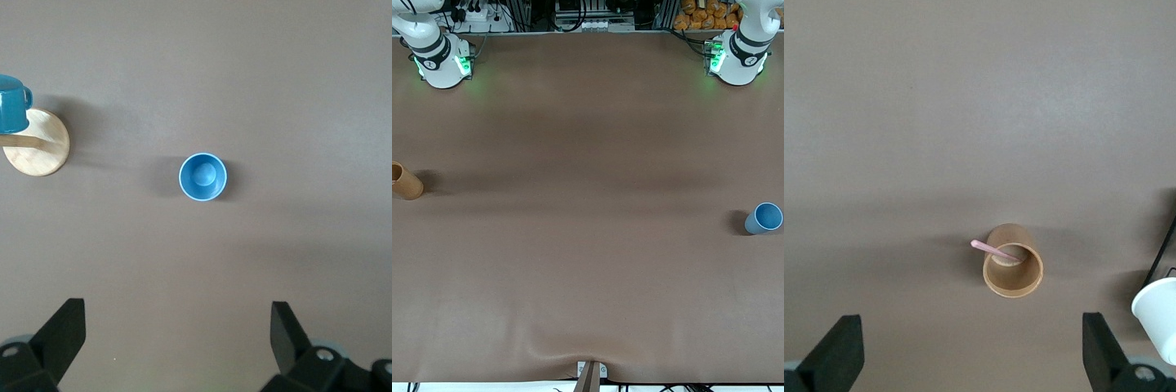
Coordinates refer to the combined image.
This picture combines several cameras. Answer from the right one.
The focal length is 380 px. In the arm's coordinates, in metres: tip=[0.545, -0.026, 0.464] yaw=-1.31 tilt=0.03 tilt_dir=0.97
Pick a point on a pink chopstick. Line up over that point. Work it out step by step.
Pink chopstick: at (996, 253)
Going straight down, the gripper lands at: (995, 192)
Error right in the image ≈ 0.004 m
Error up in the image ≈ -0.068 m
Image right, in the arm's axes = (cos(yaw), sin(yaw)) = (cos(-1.31), sin(-1.31)) = (0.258, -0.966)
Image up, in the arm's axes = (-sin(yaw), cos(yaw)) = (0.966, 0.258)
Move = error right × image right + error up × image up = 0.004 × (0.258, -0.966) + (-0.068) × (0.966, 0.258) = (-0.065, -0.021) m
New position = tip + move = (0.545, -0.026) + (-0.065, -0.021) = (0.480, -0.047) m
Distance to move = √((-0.065)² + (-0.021)²) = 0.068 m
Lined up before moving (within 0.02 m)? 0.068 ≥ 0.02, so no
